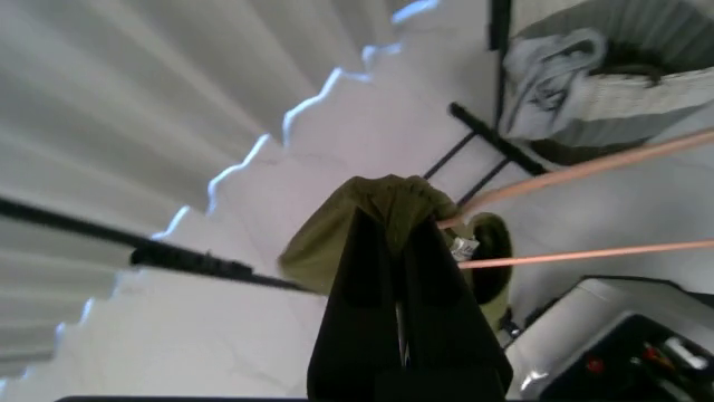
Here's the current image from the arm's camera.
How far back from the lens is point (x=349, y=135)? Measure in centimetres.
The camera is 137.1 centimetres from point (x=349, y=135).
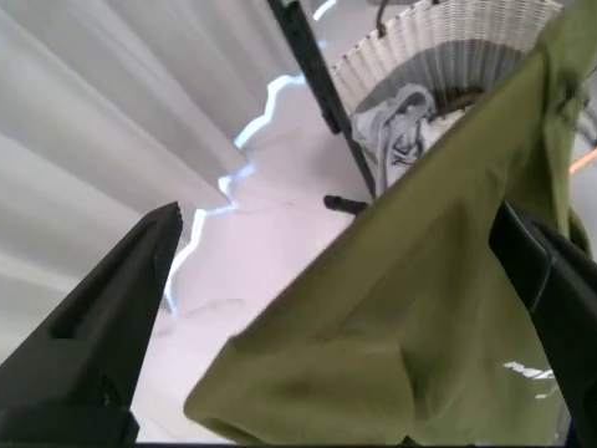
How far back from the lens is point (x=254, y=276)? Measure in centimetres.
The camera is 133.2 centimetres from point (x=254, y=276).
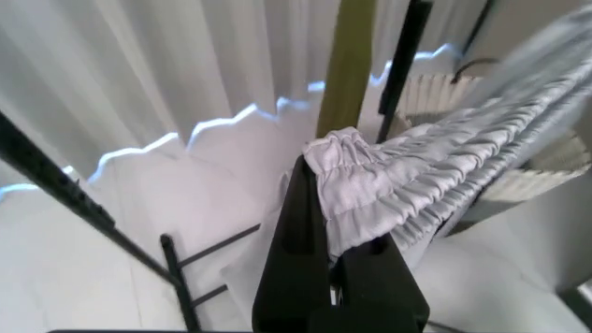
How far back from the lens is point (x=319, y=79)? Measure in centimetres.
The camera is 152.1 centimetres from point (x=319, y=79).
